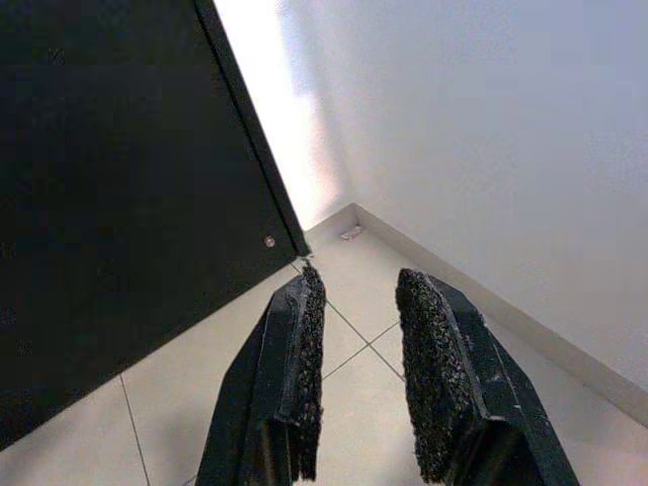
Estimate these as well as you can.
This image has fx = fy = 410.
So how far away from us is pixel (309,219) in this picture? Roughly 123.3 cm
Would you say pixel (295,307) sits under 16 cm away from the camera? Yes
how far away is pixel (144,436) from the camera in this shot Roughly 96.6 cm
